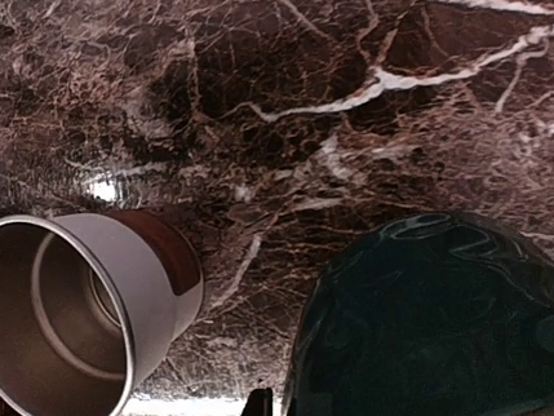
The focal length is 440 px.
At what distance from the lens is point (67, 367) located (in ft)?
0.55

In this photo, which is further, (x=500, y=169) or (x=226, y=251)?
(x=226, y=251)

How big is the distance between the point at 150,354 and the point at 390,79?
14.5 cm

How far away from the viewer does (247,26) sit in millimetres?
191

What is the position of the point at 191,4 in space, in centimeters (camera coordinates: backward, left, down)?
(-19.5, 4.2, -9.7)

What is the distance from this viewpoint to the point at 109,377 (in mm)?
170

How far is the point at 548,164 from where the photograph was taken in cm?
17.2

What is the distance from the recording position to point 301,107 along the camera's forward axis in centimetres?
19.0

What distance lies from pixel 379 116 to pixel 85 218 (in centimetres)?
12.5

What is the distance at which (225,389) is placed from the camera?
8.18 inches

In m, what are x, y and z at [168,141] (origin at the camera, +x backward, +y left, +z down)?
(-0.202, 0.051, -0.031)

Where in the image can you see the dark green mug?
[457, 350]

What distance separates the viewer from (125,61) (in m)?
0.20

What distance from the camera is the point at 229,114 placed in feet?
0.64

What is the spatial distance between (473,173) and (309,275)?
85mm

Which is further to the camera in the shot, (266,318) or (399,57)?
(266,318)

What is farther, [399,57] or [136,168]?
[136,168]
